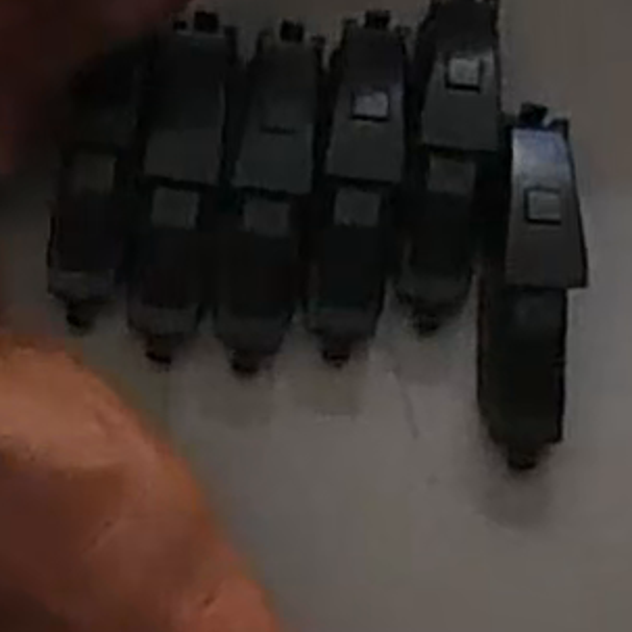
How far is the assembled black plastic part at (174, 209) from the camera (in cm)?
31.2
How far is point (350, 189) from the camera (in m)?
0.304
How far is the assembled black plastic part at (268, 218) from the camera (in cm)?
31.3
